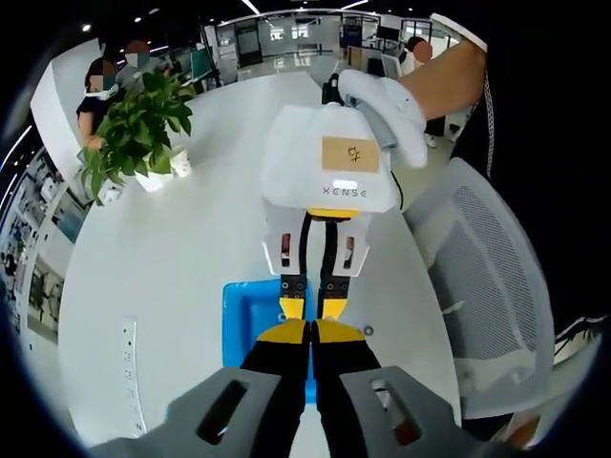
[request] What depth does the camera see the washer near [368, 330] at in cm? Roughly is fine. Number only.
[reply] 26
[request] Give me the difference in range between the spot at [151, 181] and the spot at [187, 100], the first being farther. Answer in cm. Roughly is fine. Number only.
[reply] 8
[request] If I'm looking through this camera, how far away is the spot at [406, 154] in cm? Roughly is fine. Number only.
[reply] 8
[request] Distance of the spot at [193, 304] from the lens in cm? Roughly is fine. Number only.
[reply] 29
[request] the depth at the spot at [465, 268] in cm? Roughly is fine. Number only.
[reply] 26
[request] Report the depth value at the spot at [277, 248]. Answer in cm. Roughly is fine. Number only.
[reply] 16
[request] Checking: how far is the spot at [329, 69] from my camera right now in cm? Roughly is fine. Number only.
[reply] 83
